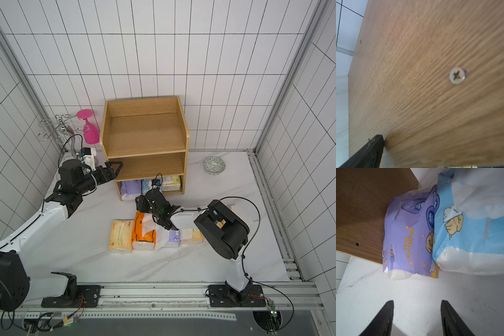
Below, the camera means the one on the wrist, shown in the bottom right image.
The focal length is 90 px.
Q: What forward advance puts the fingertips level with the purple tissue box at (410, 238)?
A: Something like 7.4 centimetres.
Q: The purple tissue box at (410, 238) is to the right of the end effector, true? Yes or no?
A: no
